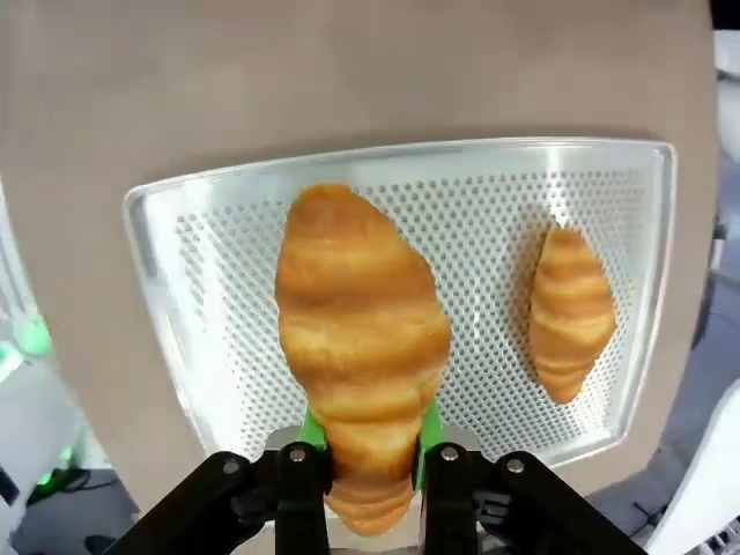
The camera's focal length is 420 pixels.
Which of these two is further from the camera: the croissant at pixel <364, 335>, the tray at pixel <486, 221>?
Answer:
the tray
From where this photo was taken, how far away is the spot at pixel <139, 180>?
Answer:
about 23.5 centimeters
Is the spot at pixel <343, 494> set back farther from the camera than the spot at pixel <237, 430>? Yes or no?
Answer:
no
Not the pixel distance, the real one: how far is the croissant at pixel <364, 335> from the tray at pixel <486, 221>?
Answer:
about 19.7 centimeters
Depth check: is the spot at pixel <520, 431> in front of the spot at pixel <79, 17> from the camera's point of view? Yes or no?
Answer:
no
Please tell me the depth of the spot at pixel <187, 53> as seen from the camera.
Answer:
about 21.1 centimeters
